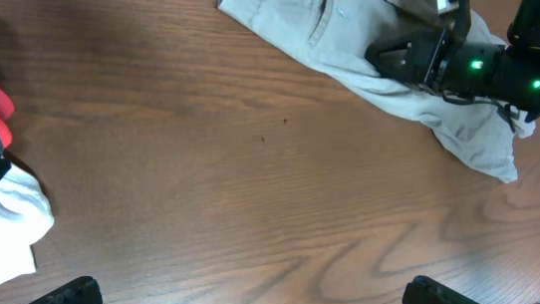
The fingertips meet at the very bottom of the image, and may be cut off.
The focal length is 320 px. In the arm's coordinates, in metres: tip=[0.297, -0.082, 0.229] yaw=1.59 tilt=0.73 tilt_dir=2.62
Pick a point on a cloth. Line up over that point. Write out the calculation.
Cloth: at (324, 31)
Going straight down, the gripper lands at: (150, 247)
Offset right in the image ≈ 0.194 m
Offset up in the image ≈ 0.267 m
Image right, in the arm's axes = (cos(yaw), sin(yaw)) = (cos(1.59), sin(1.59)) = (-0.019, 1.000)
Image up, in the arm's axes = (-sin(yaw), cos(yaw)) = (-1.000, -0.019)
Move = offset right · image right + offset up · image up = 0.194 · (-0.019, 1.000) + 0.267 · (-1.000, -0.019) = (-0.271, 0.189) m
New position = tip + move = (0.297, -0.082) + (-0.271, 0.189) = (0.026, 0.107) m
Length of the move = √((-0.271)² + 0.189²) = 0.330 m
Lined up before the move (within 0.02 m)? 0.330 ≥ 0.02, so no
